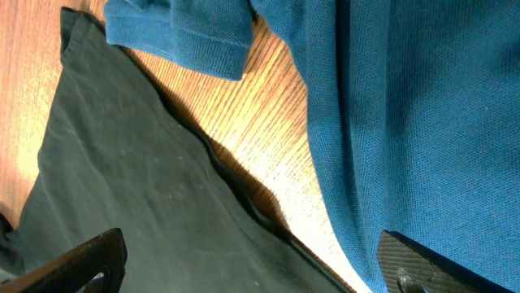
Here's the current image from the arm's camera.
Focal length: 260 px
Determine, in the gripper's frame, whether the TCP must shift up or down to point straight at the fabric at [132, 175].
down
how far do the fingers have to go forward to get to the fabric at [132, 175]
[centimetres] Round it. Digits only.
12
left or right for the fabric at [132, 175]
left
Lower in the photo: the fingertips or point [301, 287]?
point [301, 287]
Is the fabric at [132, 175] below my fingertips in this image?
no
